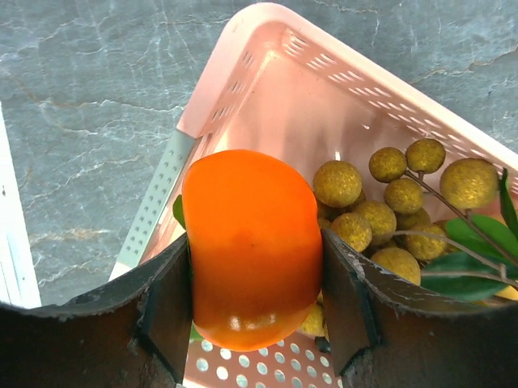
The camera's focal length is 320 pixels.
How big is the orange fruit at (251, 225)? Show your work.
Real size ≈ 7.7 cm
Edges: (245, 150), (263, 346)
Size in the image = √((263 - 245)² + (346 - 150)²) = 197 px
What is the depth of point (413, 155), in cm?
17.8
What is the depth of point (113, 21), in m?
0.198
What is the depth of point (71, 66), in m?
0.208
